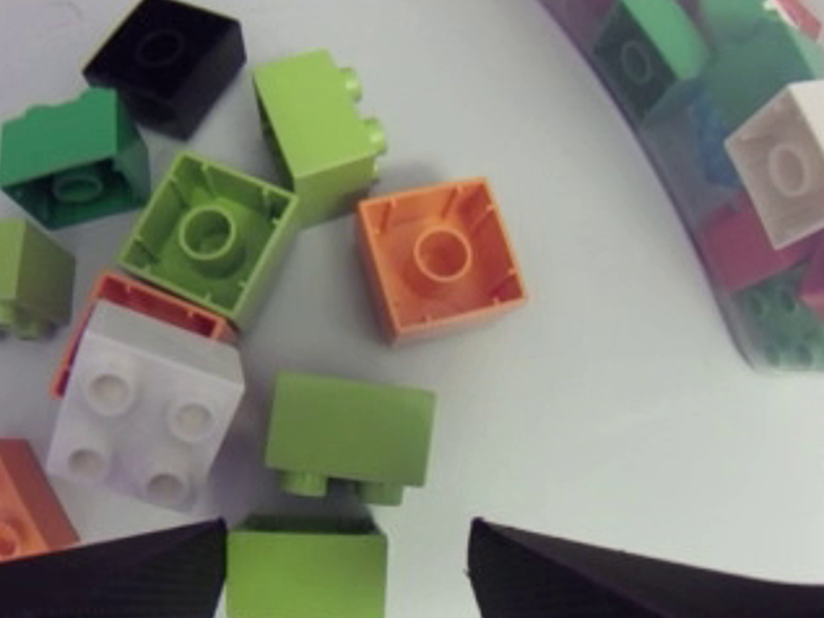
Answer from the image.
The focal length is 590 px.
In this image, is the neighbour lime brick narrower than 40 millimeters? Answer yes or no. yes
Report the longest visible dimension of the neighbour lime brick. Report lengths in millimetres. 31
